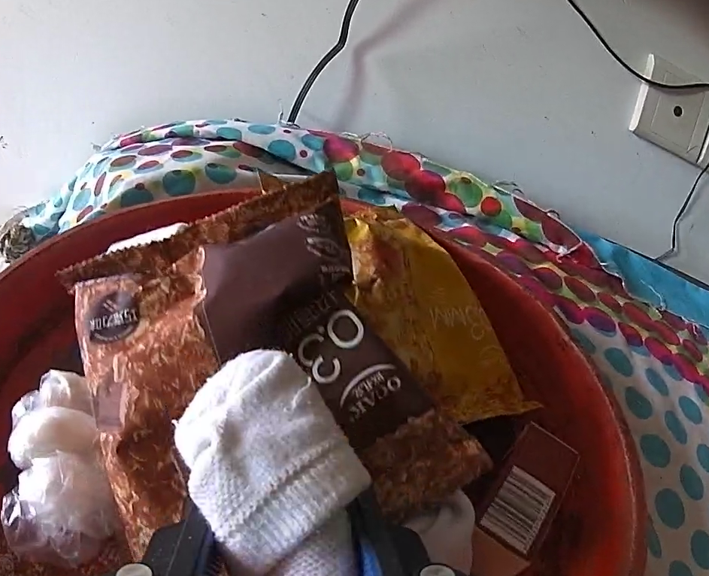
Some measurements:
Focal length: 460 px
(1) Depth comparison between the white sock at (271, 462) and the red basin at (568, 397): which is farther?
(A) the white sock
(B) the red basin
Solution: B
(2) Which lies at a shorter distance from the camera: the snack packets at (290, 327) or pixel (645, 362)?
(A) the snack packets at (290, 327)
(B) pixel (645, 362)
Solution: A
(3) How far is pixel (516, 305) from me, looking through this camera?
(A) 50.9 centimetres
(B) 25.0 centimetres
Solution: B
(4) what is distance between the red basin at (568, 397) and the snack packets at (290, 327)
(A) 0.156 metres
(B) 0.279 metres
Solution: A
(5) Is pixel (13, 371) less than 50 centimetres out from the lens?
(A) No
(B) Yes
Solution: B
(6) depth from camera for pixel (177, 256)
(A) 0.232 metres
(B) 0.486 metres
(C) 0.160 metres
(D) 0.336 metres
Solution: C
